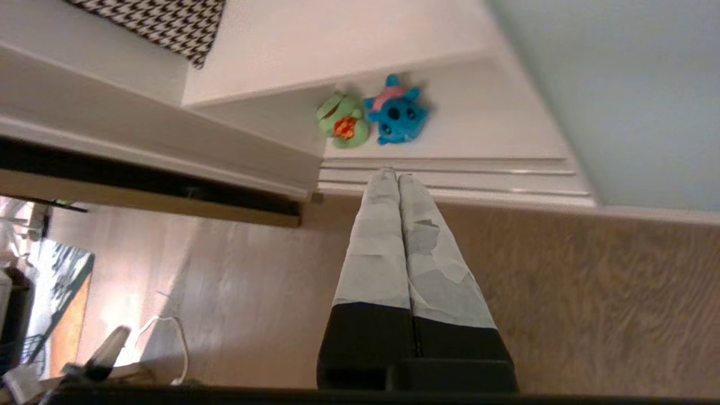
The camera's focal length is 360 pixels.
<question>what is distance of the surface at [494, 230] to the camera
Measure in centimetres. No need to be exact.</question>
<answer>around 88 centimetres</answer>
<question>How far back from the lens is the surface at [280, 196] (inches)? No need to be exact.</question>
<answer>around 49 inches</answer>
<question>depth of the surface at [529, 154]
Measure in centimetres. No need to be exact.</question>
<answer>around 78 centimetres</answer>
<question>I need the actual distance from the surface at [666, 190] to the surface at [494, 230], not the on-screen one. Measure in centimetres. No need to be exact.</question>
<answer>around 40 centimetres</answer>
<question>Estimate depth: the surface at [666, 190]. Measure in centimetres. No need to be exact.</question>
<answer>around 50 centimetres</answer>
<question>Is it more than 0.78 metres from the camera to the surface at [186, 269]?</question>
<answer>yes</answer>
